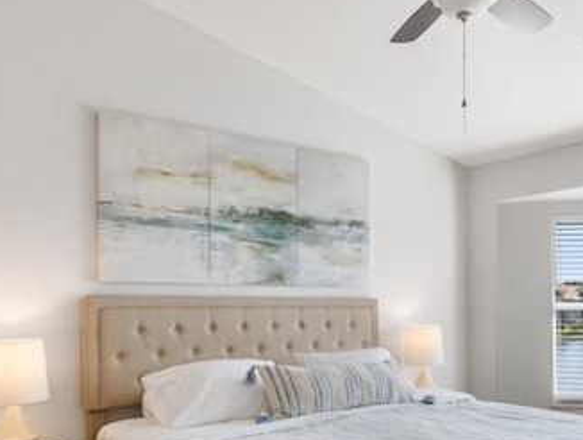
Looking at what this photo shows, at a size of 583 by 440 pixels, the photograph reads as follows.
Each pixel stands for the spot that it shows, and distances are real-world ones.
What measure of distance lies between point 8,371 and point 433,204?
3.34 m

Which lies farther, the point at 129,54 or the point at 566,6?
the point at 129,54

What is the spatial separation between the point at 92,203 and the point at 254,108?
1211 millimetres

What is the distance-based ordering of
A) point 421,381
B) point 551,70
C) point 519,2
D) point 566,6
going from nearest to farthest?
1. point 519,2
2. point 566,6
3. point 551,70
4. point 421,381

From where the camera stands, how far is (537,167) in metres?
4.60

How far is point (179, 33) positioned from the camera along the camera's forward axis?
386 centimetres

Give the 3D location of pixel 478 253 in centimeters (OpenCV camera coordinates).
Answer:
(162, 29, 501)

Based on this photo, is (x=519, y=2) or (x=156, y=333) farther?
(x=156, y=333)

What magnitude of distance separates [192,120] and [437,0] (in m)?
1.92

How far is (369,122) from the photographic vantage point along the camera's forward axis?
15.1ft

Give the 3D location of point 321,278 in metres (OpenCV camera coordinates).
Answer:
(0.21, 0.41, 4.14)

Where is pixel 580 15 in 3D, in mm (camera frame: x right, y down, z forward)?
(1454, -1018, 2995)

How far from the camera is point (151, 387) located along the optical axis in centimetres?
326

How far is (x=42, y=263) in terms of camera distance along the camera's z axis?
331 cm

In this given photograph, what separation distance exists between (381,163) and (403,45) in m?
1.16

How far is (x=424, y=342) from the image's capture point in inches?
167

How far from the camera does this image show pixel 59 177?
342 centimetres

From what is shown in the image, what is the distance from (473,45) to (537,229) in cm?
206

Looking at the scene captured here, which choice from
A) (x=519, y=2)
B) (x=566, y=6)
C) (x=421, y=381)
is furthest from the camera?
(x=421, y=381)

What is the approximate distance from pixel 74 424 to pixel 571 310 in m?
3.84

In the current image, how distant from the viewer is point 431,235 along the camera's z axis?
4.88m

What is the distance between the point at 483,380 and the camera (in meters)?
4.84

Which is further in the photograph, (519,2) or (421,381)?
(421,381)
